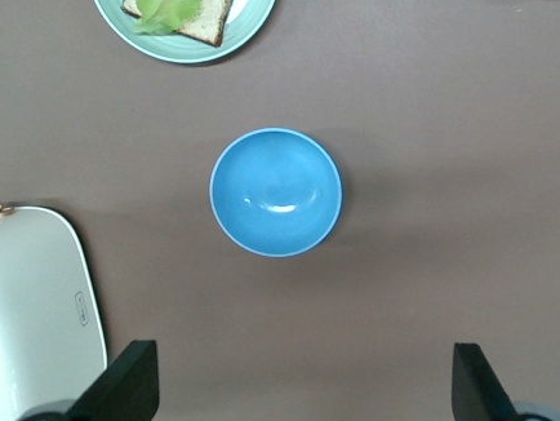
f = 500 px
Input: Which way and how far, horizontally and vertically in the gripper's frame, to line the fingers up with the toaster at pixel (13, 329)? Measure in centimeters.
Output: left: 27.8 centimeters and down: 10.8 centimeters
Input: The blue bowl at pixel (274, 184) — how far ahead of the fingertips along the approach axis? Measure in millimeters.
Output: 387 millimeters
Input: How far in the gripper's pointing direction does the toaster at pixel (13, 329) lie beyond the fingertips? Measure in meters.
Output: 0.265 meters
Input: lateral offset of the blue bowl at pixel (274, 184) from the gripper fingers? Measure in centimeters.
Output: left: 6.2 centimeters
